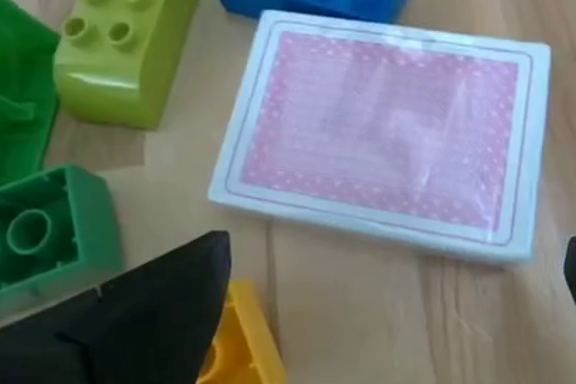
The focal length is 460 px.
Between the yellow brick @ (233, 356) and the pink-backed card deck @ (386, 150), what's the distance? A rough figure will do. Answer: roughly 69 millimeters
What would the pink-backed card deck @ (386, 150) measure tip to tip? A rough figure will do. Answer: roughly 91 millimeters
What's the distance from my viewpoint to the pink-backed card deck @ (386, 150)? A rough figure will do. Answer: roughly 131 millimeters
